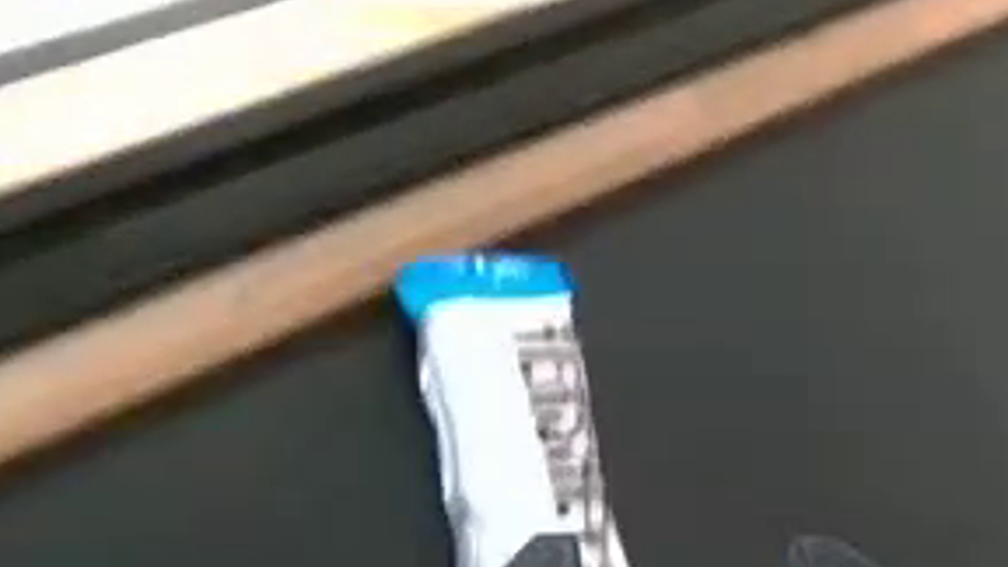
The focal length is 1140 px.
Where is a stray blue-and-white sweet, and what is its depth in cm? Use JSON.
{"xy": [488, 299], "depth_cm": 20.5}
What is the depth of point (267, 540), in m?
0.192
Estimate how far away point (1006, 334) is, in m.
0.257
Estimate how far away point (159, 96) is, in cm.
19.4
